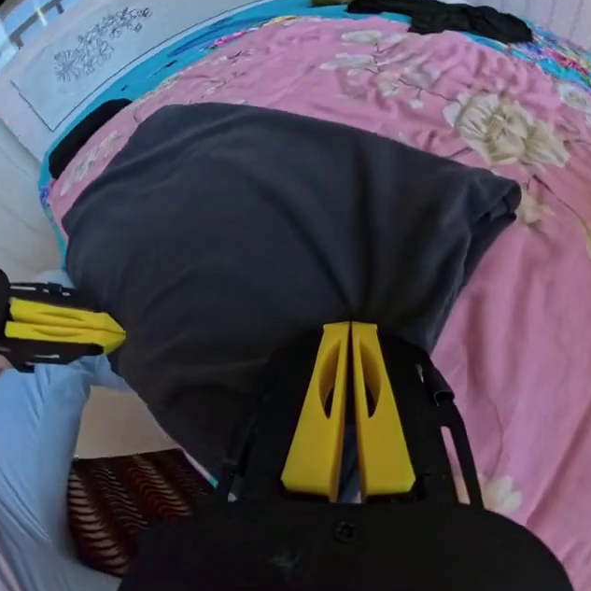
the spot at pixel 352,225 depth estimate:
176 millimetres
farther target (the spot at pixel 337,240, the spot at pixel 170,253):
the spot at pixel 170,253
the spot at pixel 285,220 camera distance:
194 millimetres
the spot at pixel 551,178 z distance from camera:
160 millimetres
